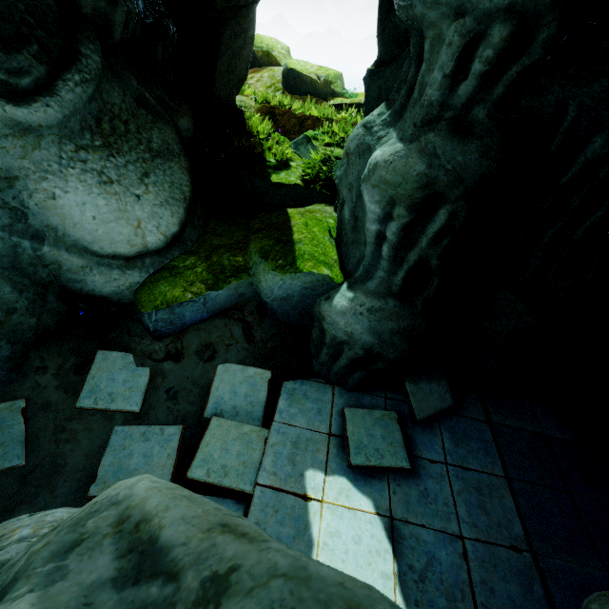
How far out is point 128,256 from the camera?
3.90 meters

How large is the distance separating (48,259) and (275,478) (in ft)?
12.2

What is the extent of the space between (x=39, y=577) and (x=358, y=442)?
3.78 metres

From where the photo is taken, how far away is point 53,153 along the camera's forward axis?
342 centimetres

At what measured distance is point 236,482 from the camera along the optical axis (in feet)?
11.4

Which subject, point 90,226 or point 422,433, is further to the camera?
point 422,433

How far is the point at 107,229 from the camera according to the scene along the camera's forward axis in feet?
12.1

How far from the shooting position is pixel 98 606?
54cm

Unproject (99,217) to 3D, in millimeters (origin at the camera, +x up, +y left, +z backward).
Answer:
(1038, 2445, -3631)

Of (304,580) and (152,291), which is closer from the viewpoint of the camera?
(304,580)

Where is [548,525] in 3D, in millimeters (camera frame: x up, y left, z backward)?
(-2656, -2931, -3656)

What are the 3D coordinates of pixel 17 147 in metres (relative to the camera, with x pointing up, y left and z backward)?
(1.64, 2.99, -3.17)

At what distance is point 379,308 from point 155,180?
3.55m

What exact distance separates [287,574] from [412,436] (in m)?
4.33

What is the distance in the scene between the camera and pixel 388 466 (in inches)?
149

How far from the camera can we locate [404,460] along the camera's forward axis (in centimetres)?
387

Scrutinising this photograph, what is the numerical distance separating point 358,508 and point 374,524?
0.22 metres

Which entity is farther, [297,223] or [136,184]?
[297,223]

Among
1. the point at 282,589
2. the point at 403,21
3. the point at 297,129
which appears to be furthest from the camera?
the point at 297,129

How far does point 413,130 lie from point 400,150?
1.03 ft

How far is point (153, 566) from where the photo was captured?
594mm

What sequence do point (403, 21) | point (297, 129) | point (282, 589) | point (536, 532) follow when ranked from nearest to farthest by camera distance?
point (282, 589) < point (403, 21) < point (536, 532) < point (297, 129)

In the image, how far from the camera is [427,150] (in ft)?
9.94
